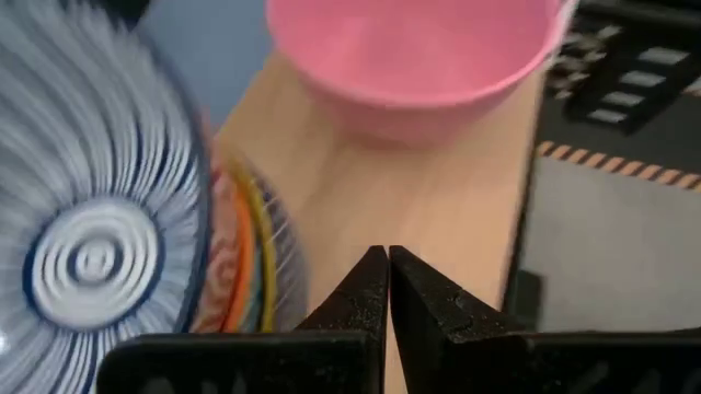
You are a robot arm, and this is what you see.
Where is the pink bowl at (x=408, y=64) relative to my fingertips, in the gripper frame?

1.0 in right / 2.4 in up / 6.1 in forward

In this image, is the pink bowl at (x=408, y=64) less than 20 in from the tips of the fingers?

yep

